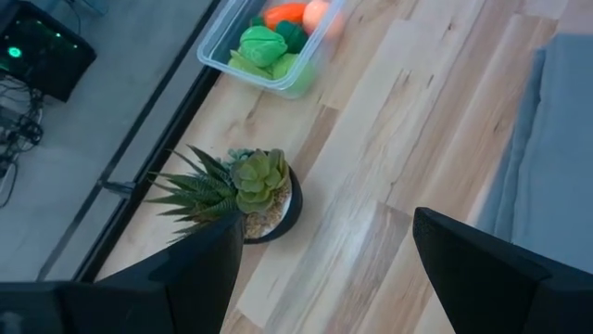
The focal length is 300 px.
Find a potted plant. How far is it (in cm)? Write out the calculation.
Pixel: (247, 182)
Endpoints: (169, 192), (301, 198)
Apparent size = sqrt((301 - 169)^2 + (198 - 192)^2) = 132 px
Real size ≈ 13.6 cm
Depth = focal length * real size / apparent size = 300 * 13.6 / 132 = 30.9 cm
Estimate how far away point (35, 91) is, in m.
2.28
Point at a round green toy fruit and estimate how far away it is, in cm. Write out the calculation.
Pixel: (262, 47)
Endpoints: (246, 30), (276, 59)
Apparent size = sqrt((276 - 246)^2 + (59 - 30)^2) = 42 px
Real size ≈ 5.3 cm
Depth = focal length * real size / apparent size = 300 * 5.3 / 42 = 37.9 cm
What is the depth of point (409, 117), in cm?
34.8
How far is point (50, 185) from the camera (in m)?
2.03
